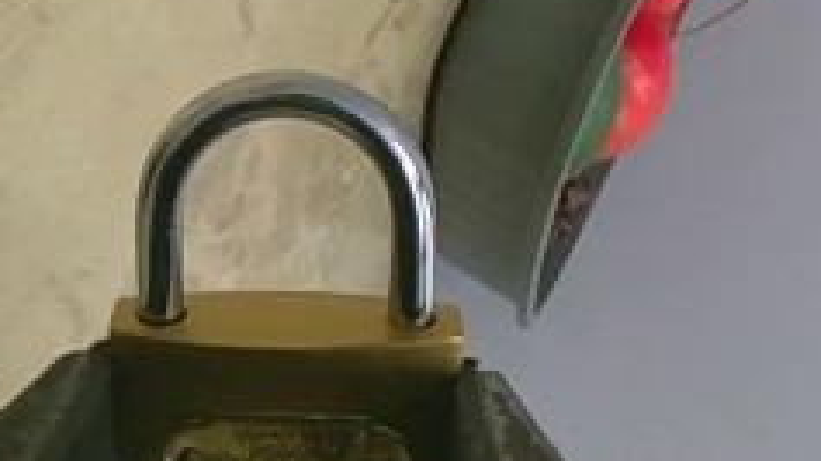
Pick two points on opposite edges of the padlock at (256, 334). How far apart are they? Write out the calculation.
Real size ≈ 3.6 cm
Edges: (112, 334), (462, 334)
Apparent size = 462 − 112 = 350 px
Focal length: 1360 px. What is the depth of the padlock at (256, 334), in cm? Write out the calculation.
Depth = focal length × real size ÷ apparent size = 1360 × 3.6 ÷ 350 = 14.0 cm
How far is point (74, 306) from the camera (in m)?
0.295
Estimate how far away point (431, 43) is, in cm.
50.6
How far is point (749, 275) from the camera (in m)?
0.747
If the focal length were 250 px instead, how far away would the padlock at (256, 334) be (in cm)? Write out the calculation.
Depth = focal length × real size ÷ apparent size = 250 × 3.6 ÷ 350 = 2.6 cm
